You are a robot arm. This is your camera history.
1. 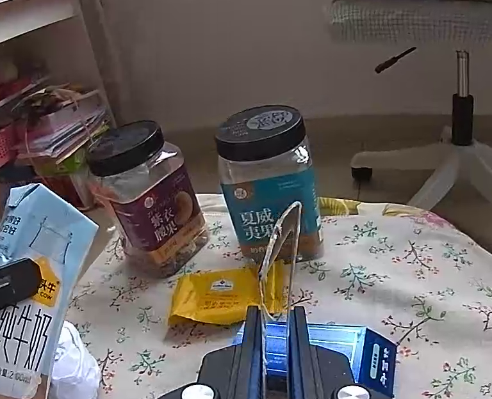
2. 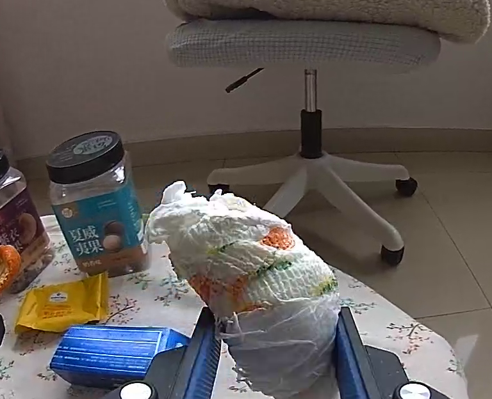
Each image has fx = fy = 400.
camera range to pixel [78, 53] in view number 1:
124.2 cm.
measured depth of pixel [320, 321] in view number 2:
10.3 cm.
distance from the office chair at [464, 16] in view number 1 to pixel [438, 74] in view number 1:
69.9 cm.
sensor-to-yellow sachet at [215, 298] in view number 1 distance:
39.7 cm.
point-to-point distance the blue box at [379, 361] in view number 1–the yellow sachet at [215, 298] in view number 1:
18.1 cm.
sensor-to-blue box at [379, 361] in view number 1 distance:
27.9 cm.
